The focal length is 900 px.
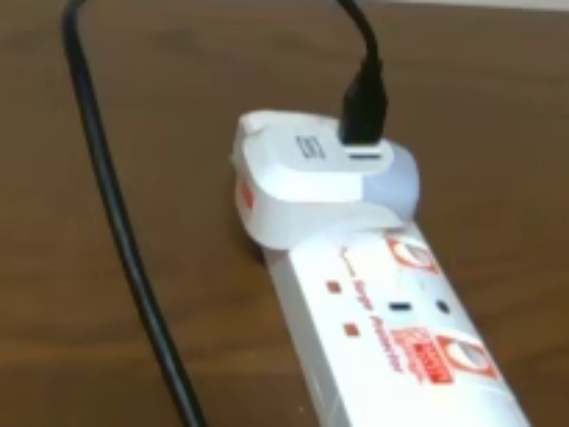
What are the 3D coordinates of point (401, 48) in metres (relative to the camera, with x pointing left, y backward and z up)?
(-0.075, -0.602, 0.110)

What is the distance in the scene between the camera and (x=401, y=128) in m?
0.51

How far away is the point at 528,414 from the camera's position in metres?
0.35

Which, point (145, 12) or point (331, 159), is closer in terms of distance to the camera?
point (331, 159)

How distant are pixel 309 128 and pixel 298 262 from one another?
2.16 inches

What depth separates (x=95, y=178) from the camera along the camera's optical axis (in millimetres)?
423

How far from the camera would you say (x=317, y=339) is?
12.98 inches

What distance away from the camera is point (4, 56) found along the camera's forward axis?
1.659ft

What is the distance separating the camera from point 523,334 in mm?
390

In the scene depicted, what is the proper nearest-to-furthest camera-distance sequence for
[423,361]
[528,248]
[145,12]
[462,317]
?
[423,361], [462,317], [528,248], [145,12]

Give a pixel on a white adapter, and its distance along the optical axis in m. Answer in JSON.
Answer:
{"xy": [309, 173], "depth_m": 0.352}

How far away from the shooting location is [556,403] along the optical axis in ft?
1.18

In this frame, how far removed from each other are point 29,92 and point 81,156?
0.07 meters

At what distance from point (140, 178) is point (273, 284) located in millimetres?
91

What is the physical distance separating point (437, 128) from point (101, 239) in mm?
218

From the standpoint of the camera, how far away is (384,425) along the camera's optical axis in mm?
299

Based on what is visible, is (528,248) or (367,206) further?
(528,248)

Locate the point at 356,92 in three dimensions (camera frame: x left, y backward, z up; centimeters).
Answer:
(-2.8, -36.3, 4.9)
